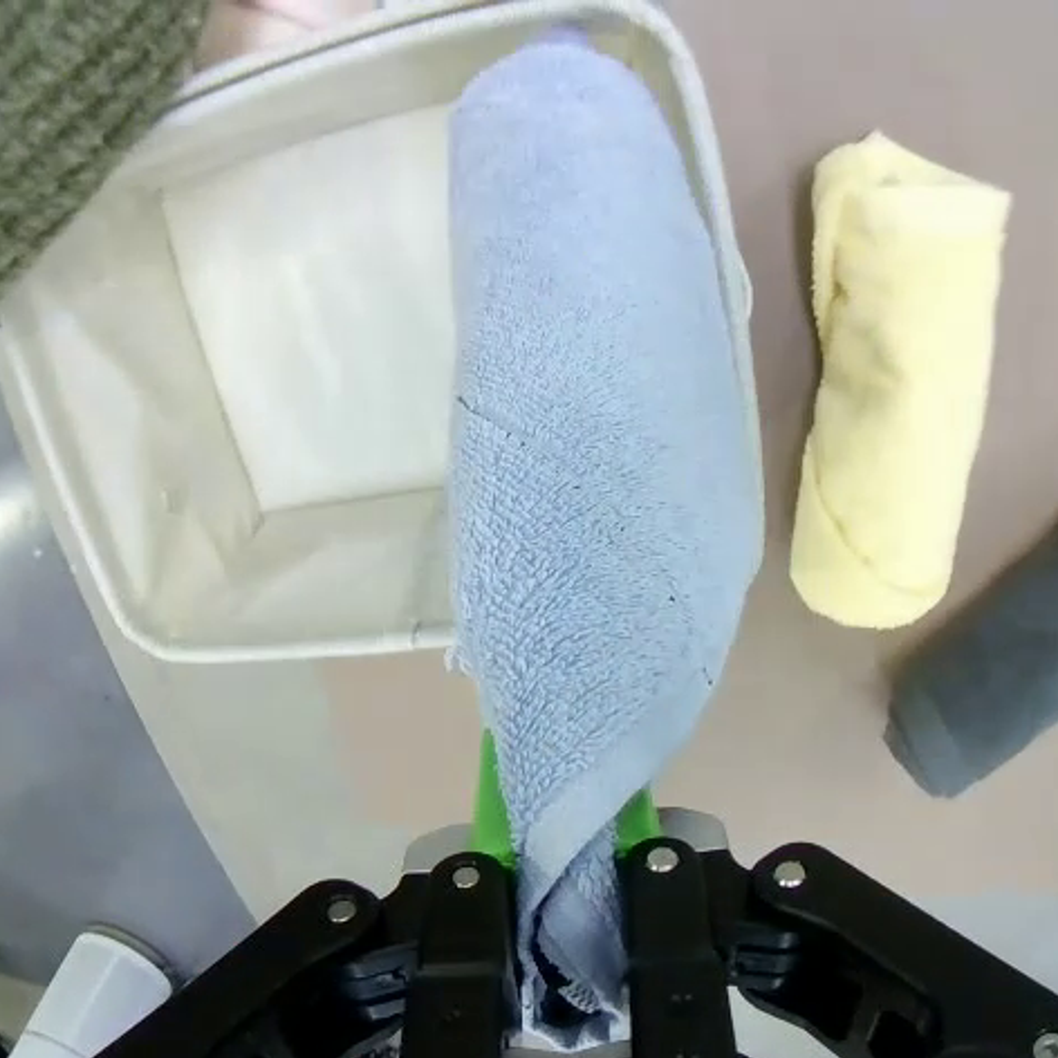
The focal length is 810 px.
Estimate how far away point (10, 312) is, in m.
0.295
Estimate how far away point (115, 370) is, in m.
0.348
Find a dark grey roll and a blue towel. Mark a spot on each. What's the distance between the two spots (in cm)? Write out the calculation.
Dark grey roll: pixel (1041, 637), depth ≈ 35.3 cm
Blue towel: pixel (606, 498), depth ≈ 13.5 cm
Offset in the image plane ≈ 28.2 cm
Depth offset = 35.3 − 13.5 = 21.8 cm
Total distance = √(offset in the image plane² + depth offset²) = √(28.2² + 21.8²) = 35.6 cm
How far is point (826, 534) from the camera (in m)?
0.351
